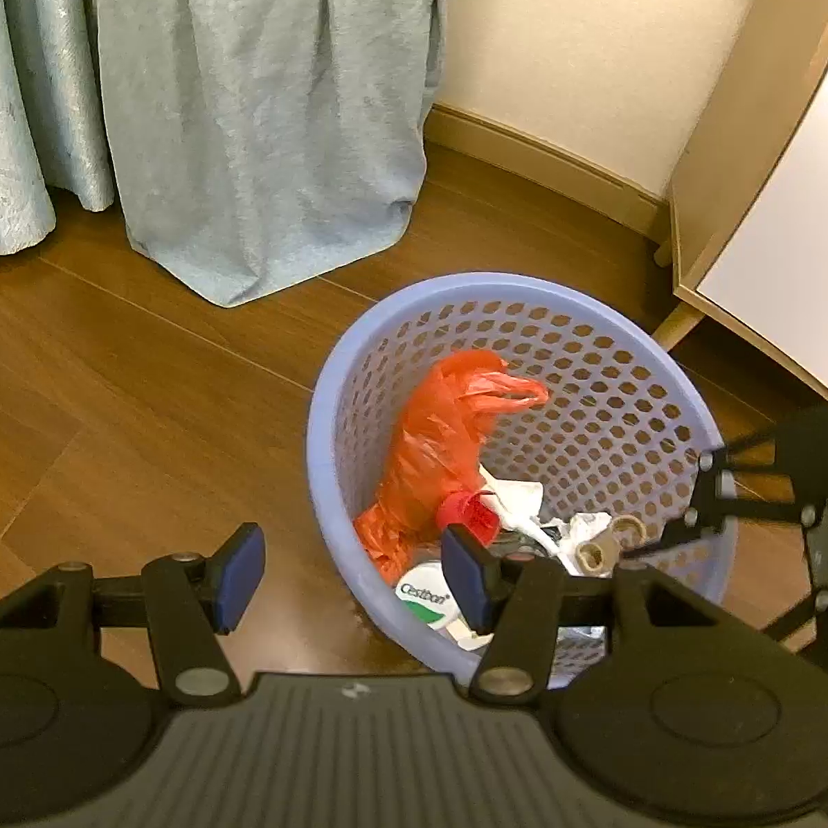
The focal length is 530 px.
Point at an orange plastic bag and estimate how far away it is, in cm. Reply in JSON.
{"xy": [446, 420], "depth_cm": 29.5}
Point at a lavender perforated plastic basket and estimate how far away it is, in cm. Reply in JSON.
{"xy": [624, 426], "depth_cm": 31.1}
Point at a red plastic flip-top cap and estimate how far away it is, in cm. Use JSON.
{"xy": [462, 507], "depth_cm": 30.7}
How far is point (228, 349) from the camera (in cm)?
46.7
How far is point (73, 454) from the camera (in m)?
0.386
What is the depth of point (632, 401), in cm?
29.9
